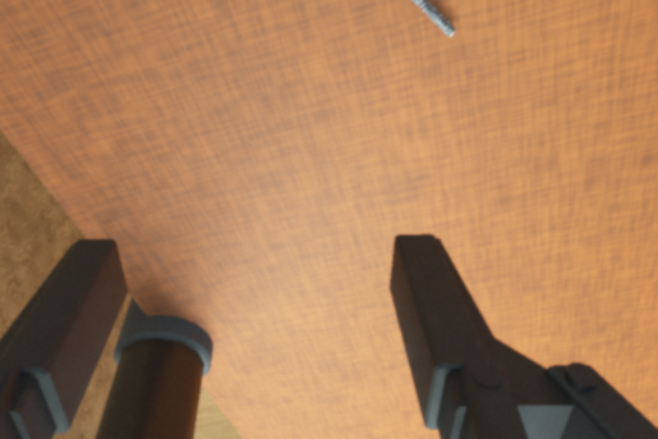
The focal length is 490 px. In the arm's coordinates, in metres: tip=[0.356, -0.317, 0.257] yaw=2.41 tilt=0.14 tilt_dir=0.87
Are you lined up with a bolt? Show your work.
Bolt: at (423, 4)
Going straight down, the gripper lands at: (274, 6)
Offset right in the picture ≈ 0.081 m
Offset up in the picture ≈ 0.001 m
Picture right, in the arm's axes = (cos(yaw), sin(yaw)) = (cos(2.41), sin(2.41)) = (-0.744, 0.668)
Picture up, in the arm's axes = (-sin(yaw), cos(yaw)) = (-0.668, -0.744)
Move = offset right × picture right + offset up × picture up = 0.081 × (-0.744, 0.668) + 0.001 × (-0.668, -0.744) = (-0.061, 0.053) m
Target = tip + move = (0.356, -0.317) + (-0.061, 0.053) = (0.295, -0.264) m
Length of the move = √((-0.061)² + 0.053²) = 0.081 m
Lined up (within 0.02 m)? 0.081 ≥ 0.02, so no
